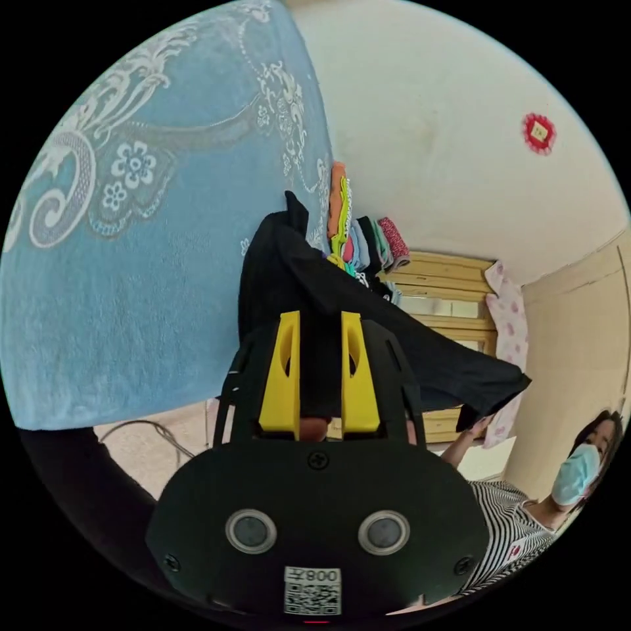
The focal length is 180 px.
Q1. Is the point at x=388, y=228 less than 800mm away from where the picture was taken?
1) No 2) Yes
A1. 1

